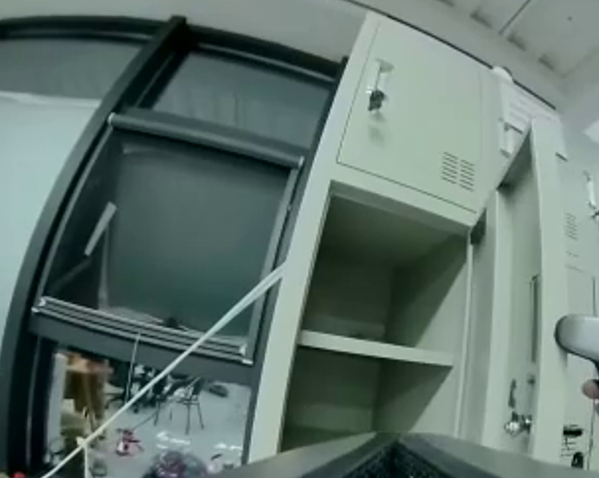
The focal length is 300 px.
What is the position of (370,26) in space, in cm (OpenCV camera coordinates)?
(12.1, -45.8, 57.6)

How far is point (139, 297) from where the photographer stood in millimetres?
1139

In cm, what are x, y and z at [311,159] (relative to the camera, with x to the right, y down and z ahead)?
(4.1, -33.1, 125.9)

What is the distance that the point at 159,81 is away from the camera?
149.7 cm

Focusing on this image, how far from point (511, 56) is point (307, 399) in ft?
6.312

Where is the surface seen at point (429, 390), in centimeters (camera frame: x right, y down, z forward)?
(21.4, 26.2, 43.6)

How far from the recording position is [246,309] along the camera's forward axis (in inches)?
41.53

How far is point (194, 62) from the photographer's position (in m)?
1.607

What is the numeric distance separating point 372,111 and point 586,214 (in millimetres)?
546

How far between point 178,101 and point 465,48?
1.468m

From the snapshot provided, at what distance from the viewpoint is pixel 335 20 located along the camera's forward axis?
1.356 meters

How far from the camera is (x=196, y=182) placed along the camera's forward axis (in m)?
1.275

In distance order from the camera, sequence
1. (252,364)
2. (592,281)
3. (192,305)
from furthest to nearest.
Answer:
(192,305), (252,364), (592,281)

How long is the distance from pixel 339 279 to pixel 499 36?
170.3cm

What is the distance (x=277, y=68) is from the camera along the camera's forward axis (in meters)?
1.629

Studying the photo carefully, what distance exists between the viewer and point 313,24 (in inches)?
55.53

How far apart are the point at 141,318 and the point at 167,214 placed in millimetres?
409

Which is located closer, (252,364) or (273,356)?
(273,356)

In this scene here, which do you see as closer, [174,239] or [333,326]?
[333,326]

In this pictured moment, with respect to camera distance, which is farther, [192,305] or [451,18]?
[451,18]

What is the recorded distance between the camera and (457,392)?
346 mm

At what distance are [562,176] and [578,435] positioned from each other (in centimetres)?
57.2

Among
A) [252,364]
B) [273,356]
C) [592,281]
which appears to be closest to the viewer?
[273,356]
